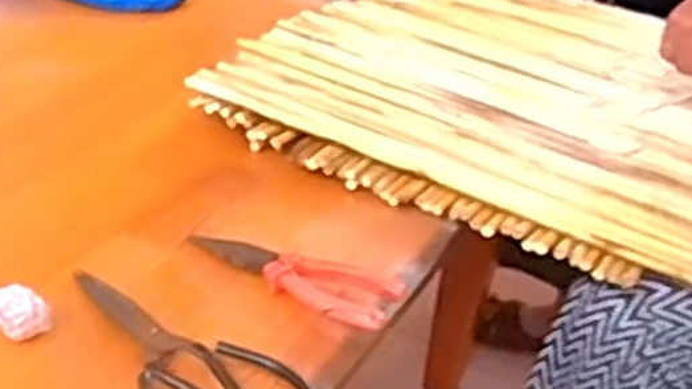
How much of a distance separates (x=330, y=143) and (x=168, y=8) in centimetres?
33.5

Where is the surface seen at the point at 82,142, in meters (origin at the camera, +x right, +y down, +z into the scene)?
(-0.213, -0.043, 0.763)

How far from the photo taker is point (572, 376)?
31.93 inches

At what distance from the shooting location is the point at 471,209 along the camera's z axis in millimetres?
760

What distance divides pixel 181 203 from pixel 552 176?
0.958ft

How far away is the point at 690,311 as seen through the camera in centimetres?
76.3

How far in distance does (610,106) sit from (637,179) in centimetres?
12.4

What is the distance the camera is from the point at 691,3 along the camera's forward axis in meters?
0.855

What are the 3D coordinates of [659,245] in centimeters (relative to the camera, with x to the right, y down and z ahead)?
(22.0, 3.8, 76.2)

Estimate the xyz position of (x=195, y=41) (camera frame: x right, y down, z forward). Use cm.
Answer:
(-14.6, -14.8, 93.1)

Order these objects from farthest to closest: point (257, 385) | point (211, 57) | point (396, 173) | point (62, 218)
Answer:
point (211, 57), point (396, 173), point (62, 218), point (257, 385)

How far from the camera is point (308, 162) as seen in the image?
0.777 m

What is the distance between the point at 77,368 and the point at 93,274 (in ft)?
0.305

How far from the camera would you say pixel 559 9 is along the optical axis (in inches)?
43.58

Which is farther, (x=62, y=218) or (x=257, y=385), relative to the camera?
(x=62, y=218)

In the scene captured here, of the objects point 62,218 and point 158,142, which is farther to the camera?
point 158,142

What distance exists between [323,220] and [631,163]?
261 mm

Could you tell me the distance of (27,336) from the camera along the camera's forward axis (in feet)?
1.866

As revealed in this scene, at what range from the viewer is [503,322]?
1.274 meters

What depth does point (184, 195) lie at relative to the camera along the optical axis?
735mm

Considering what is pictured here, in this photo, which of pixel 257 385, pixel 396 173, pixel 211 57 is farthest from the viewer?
pixel 211 57

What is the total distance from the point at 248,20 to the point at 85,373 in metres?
0.509
